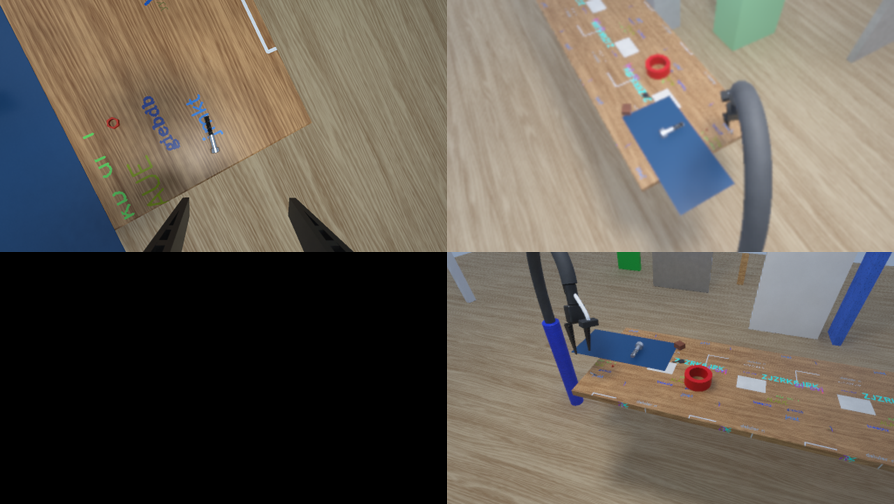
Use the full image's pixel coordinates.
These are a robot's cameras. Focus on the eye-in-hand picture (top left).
The depth of the bolt at (211,136) is 8.4 in.
Along the camera's viewing axis, the nut at (109,122) is 7.9 in out.
Straight-line distance, the bolt at (211,136) to the nut at (109,122): 3.7 in.
From where the picture was taken, the spot at (347,236) is about 36.2 in away.
From the viewpoint of this photo, the spot at (89,35) is 8.0 in away.
The z-distance from the camera to the spot at (41,82) is 7.6 in.
Of the spot at (429,116) and the spot at (51,236), the one with the larger depth is the spot at (429,116).
